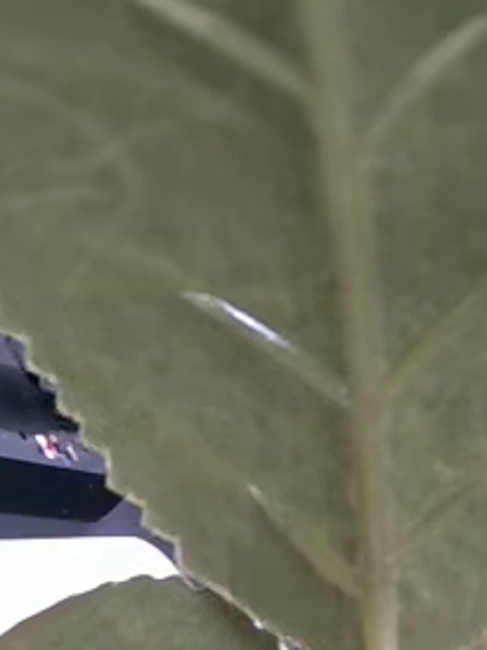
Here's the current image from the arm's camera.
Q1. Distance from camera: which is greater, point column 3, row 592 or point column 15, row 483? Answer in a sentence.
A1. From the camera's viewpoint, the farther of point column 3, row 592 and point column 15, row 483 is point column 15, row 483.

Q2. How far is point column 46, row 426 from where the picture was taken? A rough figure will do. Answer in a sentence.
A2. Point column 46, row 426 appears at a camera distance of 8 feet.

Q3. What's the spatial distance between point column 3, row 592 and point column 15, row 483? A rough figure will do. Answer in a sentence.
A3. Point column 3, row 592 and point column 15, row 483 sit about 5 feet from each other.

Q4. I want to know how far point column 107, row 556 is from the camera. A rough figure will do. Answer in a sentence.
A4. Measured from the camera, point column 107, row 556 is 3 feet away.

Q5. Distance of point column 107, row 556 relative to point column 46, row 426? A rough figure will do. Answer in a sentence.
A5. The vector from point column 46, row 426 to point column 107, row 556 has a length of 5 feet.

